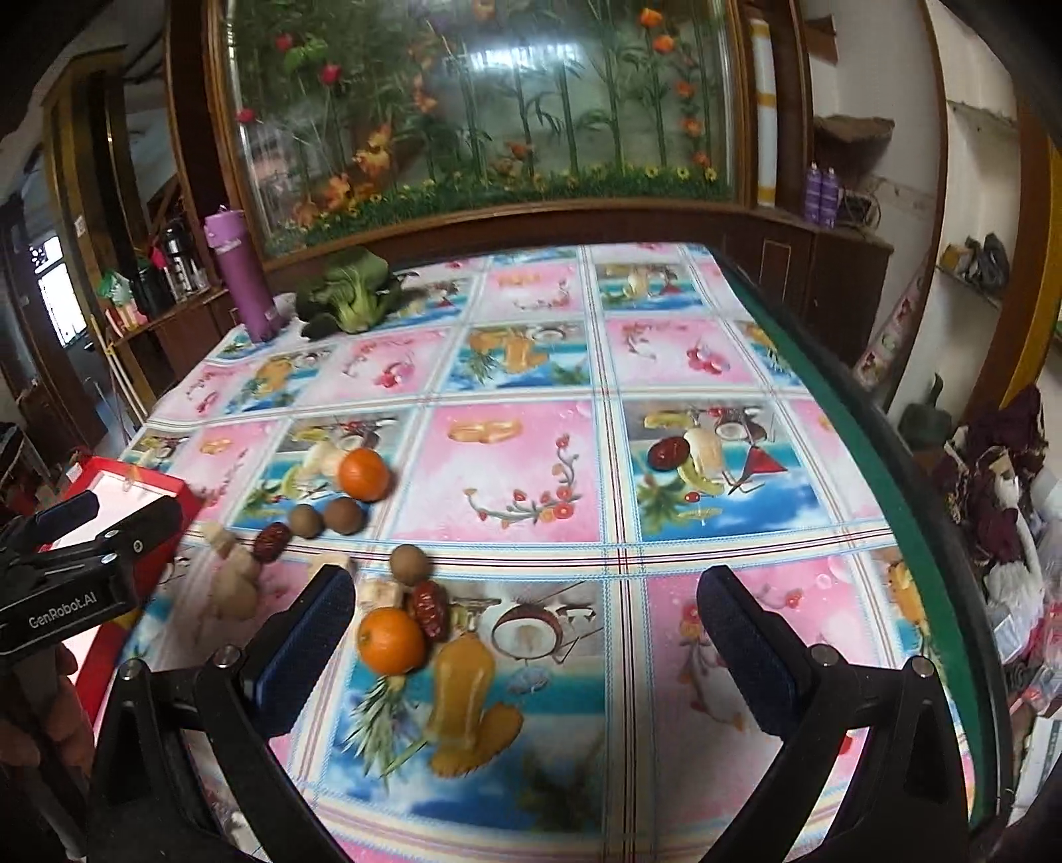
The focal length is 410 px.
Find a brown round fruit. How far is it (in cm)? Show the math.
Location: (411, 564)
Edges: (393, 549), (423, 580)
Size in the image = sqrt((423 - 393)^2 + (580 - 549)^2) = 43 px
Real size ≈ 2.1 cm
Depth = focal length * real size / size in the image = 410 * 2.1 / 43 = 20.0 cm
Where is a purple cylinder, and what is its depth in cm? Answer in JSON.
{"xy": [226, 229], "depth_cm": 39.1}
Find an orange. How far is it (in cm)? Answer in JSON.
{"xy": [392, 645], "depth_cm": 15.2}
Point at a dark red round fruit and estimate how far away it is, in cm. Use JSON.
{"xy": [669, 453], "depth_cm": 23.3}
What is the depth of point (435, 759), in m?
0.13
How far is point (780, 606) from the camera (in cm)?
16.4
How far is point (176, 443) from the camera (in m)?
0.34
